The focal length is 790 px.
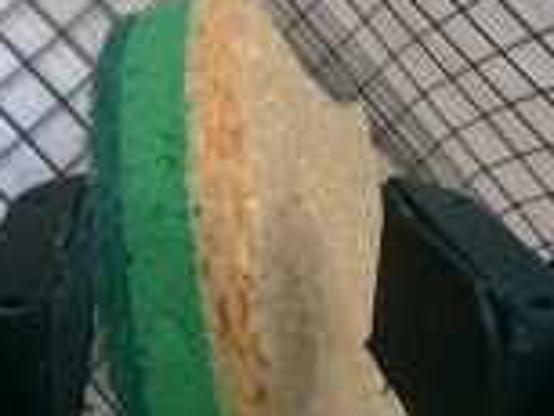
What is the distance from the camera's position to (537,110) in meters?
0.232

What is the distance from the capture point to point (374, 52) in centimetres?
21.9

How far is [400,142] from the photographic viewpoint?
0.218 meters

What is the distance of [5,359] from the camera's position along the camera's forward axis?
6.8 cm

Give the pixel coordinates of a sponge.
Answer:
[233, 276]

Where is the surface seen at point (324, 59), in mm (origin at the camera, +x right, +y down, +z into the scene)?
(12, -40, 215)

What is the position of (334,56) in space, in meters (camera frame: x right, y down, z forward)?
(0.015, -0.041, 0.216)

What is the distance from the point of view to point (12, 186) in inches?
7.27

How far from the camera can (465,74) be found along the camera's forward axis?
0.226 metres

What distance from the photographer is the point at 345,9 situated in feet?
0.717

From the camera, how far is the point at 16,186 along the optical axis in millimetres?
185
